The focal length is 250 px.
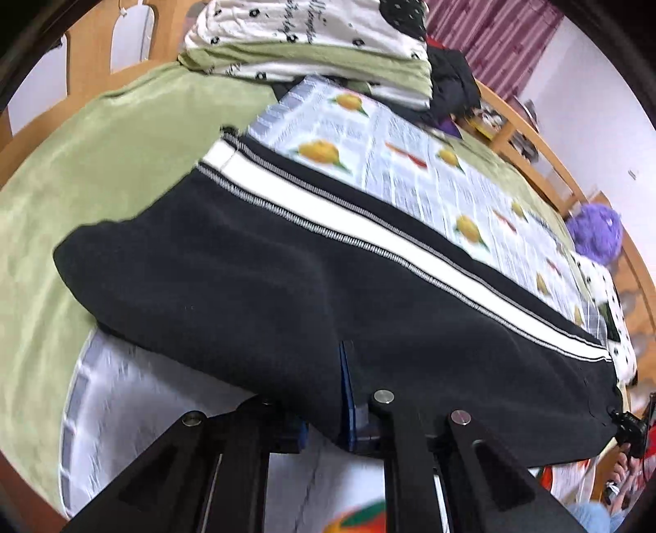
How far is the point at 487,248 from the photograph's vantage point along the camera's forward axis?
32.6 centimetres

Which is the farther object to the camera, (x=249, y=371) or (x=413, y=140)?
(x=413, y=140)

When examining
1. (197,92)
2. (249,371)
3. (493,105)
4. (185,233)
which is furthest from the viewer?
(493,105)

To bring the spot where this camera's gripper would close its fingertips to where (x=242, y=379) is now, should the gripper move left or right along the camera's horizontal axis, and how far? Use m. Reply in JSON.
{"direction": "left", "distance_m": 0.035}

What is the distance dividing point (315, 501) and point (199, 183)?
238mm

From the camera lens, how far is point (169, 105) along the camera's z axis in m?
0.274

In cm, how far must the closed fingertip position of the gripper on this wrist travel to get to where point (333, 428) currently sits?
5.7

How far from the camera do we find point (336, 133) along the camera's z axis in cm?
33.7

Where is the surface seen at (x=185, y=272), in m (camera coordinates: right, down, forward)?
(-0.076, -0.007, 0.122)

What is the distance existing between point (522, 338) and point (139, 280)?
36.3 centimetres

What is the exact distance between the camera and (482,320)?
0.201 metres

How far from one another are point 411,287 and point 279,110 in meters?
0.341

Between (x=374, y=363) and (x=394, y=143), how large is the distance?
0.405 m

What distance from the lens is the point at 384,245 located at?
215mm

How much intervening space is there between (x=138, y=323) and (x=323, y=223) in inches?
6.13

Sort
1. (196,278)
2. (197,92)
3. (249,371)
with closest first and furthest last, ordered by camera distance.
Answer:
(249,371), (196,278), (197,92)

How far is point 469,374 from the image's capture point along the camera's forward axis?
161 mm

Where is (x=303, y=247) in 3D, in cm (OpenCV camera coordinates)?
(-1.6, -2.7, 18.2)

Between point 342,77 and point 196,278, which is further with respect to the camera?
point 342,77

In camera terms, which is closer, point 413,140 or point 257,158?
point 257,158

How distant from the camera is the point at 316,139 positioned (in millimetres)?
309

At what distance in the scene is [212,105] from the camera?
0.306 metres

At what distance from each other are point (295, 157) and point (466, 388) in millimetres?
291

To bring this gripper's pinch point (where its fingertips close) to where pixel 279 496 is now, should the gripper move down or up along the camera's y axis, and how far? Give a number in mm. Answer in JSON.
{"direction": "down", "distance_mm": 81}

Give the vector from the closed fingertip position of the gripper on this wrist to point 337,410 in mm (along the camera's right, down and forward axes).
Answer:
(5, 8, -53)

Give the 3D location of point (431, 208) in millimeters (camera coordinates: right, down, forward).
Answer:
(149, -106, 316)

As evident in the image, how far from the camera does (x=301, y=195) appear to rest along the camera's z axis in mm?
212
